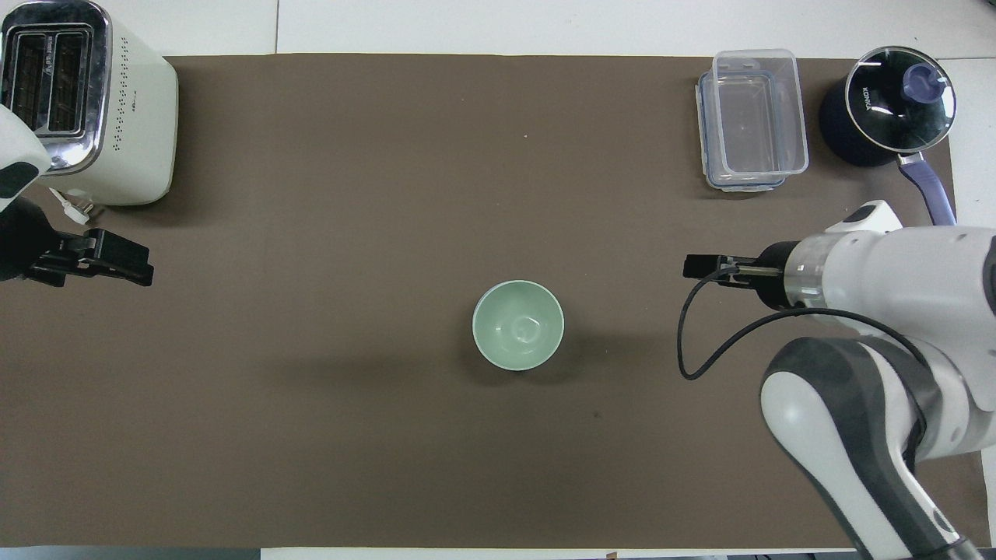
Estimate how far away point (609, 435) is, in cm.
83.2
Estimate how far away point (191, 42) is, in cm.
91.5
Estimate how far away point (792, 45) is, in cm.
90.0
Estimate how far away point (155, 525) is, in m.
0.810
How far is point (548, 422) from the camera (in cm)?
83.6
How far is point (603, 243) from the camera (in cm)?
87.0
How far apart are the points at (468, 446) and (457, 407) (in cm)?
6.2
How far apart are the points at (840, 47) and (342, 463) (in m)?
1.070
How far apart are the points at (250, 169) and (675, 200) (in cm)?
70.0
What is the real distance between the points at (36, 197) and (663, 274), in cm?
103.6
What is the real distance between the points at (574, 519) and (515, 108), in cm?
66.5
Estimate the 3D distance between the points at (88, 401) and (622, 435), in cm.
84.4
